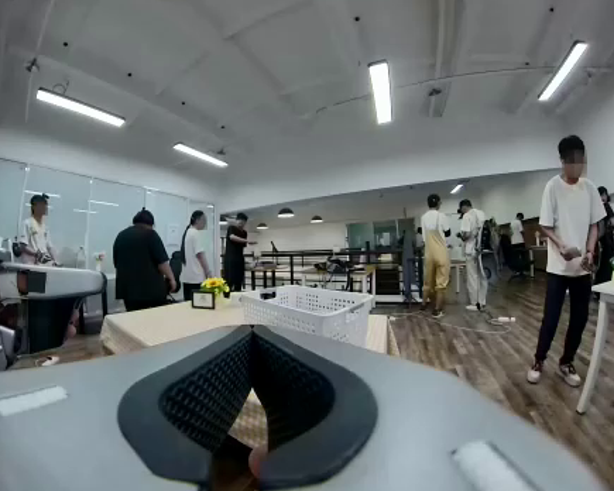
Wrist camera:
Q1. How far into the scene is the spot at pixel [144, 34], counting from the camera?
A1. around 1.278 metres

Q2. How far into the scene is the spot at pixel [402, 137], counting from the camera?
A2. around 3.677 metres

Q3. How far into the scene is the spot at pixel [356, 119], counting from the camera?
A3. around 3.843 metres

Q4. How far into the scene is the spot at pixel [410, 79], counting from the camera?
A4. around 2.694 metres

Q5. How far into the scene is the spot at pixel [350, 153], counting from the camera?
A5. around 4.025 metres

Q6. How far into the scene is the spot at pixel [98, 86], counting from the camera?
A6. around 1.610 metres

